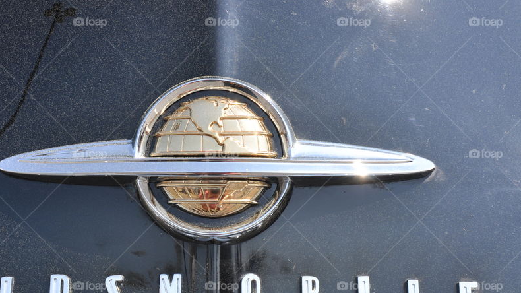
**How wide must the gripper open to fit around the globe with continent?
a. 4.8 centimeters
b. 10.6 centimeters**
b. 10.6 centimeters

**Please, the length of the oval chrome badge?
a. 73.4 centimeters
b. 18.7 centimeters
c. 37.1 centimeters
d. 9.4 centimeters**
c. 37.1 centimeters

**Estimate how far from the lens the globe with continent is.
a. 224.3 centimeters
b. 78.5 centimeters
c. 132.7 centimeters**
b. 78.5 centimeters

